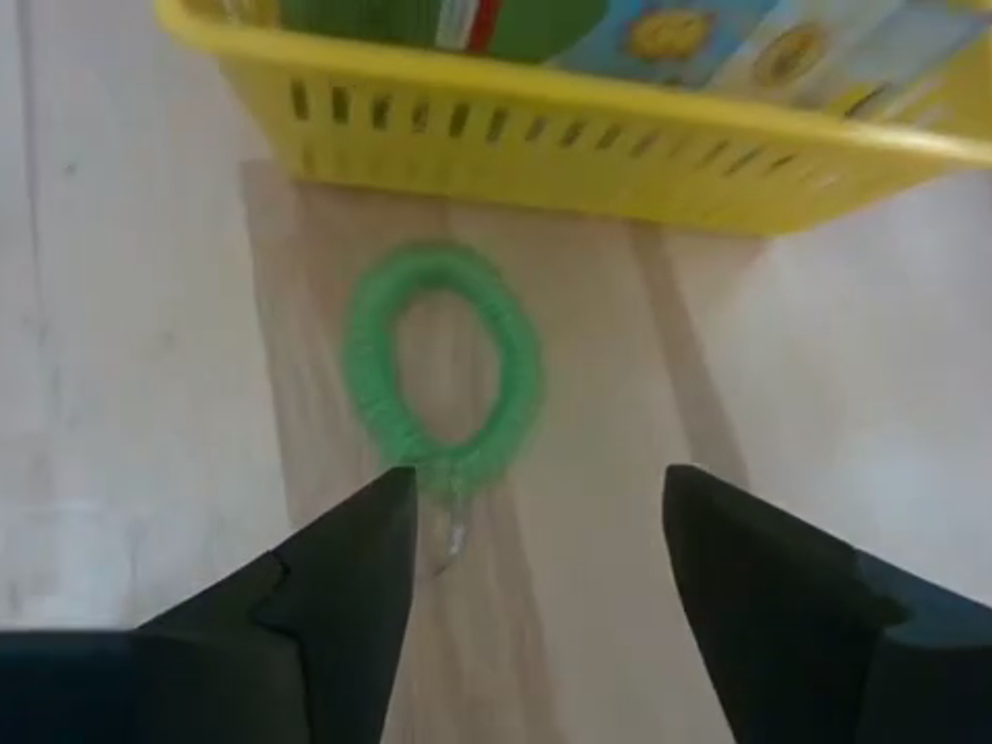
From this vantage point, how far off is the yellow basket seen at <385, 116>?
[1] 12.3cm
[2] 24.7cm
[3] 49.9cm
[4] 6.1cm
[1]
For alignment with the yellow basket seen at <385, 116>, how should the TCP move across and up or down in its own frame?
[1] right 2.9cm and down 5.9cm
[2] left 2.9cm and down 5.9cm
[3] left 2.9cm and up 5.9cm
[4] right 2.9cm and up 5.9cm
[3]
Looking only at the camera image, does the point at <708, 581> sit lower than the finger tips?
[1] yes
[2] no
[1]
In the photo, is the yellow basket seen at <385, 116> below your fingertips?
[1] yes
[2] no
[2]
